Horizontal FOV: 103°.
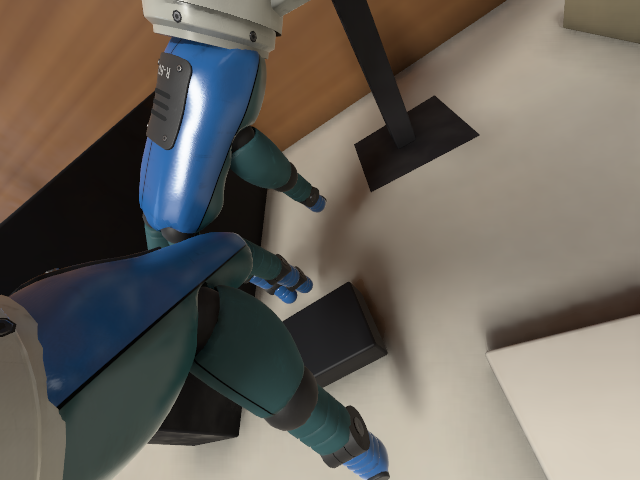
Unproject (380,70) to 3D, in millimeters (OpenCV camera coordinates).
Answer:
(62, -174, 262)

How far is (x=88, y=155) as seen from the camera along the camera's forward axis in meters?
0.214

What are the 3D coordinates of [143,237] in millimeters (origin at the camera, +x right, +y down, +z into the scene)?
(-156, -2, 225)

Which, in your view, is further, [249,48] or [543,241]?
[543,241]

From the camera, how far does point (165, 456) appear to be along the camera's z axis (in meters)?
0.255

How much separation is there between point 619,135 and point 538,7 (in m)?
0.279

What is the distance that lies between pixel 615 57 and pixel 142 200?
0.404 meters

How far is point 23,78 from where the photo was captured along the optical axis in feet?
1.371

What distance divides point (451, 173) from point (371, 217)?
0.091 m

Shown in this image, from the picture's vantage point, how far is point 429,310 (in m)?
0.196

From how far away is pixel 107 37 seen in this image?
389 millimetres

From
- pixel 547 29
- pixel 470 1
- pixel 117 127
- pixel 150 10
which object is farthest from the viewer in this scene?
pixel 470 1

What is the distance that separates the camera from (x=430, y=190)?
0.262 metres

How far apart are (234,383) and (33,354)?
0.159 feet

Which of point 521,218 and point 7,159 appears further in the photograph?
point 7,159

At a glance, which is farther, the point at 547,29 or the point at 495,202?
the point at 547,29

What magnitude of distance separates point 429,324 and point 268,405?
0.145 m

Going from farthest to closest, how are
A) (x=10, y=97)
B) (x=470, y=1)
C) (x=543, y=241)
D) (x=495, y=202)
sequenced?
(x=10, y=97) → (x=470, y=1) → (x=495, y=202) → (x=543, y=241)

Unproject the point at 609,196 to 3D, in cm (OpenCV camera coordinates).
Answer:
(19.7, -3.0, 17.4)

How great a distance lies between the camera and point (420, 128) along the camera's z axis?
0.329m

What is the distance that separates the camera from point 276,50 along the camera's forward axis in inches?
16.37

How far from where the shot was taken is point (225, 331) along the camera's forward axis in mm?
76

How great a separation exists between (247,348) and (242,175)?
100 mm
